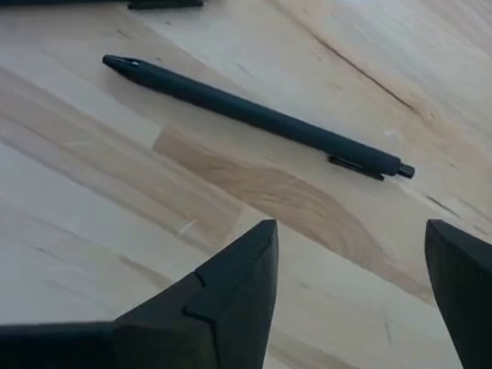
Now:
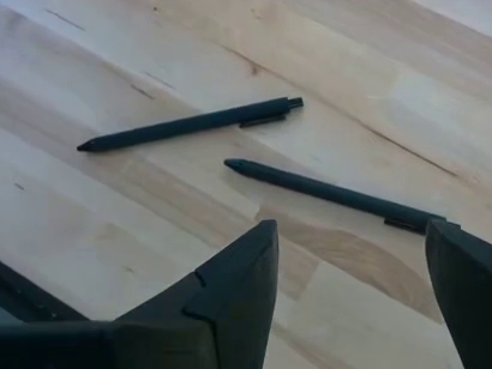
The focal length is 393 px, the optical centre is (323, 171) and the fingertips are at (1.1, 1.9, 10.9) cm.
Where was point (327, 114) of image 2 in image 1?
[261, 8]
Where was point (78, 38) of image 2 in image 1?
out of view
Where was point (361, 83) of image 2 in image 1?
out of view
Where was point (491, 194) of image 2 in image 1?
[447, 135]
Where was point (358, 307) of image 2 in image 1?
[290, 261]
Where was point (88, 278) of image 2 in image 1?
out of view
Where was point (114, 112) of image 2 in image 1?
out of view
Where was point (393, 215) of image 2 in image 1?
[341, 153]
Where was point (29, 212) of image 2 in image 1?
out of view
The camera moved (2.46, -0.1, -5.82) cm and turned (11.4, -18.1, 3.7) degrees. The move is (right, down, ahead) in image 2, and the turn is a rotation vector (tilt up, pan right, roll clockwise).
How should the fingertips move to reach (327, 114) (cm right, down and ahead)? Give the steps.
Match in image 1: (261, 8)
Lens distortion: small
Corrected for the turn = (261, 8) rotated by (-11.4, 18.1, -3.7) degrees = (379, 95)
Parallax in x = 379 - 327 = 52 px
Pixels from centre = 379 - 323 = 56 px
Depth = (focal length × move right - pixels from centre × move ahead) / parallax = (393 × 2.46 - 56 × (-5.82)) / 52 = (966.78 - (-325.92)) / 52 = 1292.7 / 52 = 24.9 cm
Right of the camera = (x - centre x) × depth / focal length = (327 - 323) × 24.9 / 393 = 0.3 cm
Down from the camera = (y - centre y) × depth / focal length = (114 - 171) × 24.9 / 393 = -3.6 cm
Offset = (right, down, depth) - fingertips = (0.3, -3.6, 24.9) - (1.1, 1.9, 10.9) = (-0.8, -5.5, 14.0) cm
If I closed now, would that point be between the fingertips? no
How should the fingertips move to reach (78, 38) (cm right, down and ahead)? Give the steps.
Match in image 1: out of view, so can't triangulate
Depth ≈ 26.4 cm
Right of the camera ≈ -16.7 cm
Down from the camera ≈ -9.1 cm
Offset = (right, down, depth) - fingertips = (-16.7, -9.1, 26.4) - (1.1, 1.9, 10.9) = (-17.8, -11.0, 15.5) cm
If I closed now, would that point be between the fingertips? no
